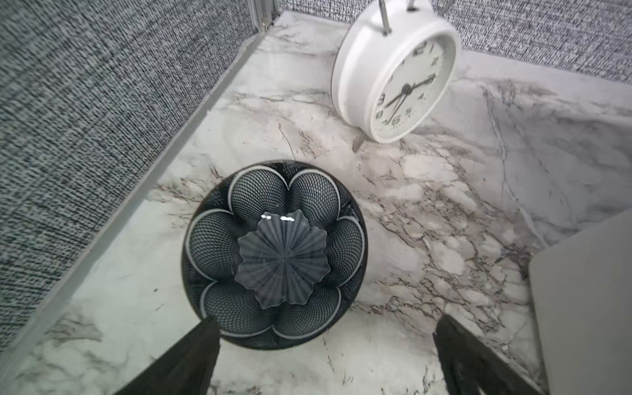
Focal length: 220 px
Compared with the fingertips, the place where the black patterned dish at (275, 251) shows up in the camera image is higher.
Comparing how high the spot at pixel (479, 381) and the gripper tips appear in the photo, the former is lower.
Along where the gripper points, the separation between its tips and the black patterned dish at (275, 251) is 8.3cm.
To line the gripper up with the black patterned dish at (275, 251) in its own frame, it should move 3.9cm left and 2.6cm down.
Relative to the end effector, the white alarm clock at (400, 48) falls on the right.
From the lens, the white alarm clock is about 16.2cm away.
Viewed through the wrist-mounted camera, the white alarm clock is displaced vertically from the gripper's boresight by 11.0cm up.
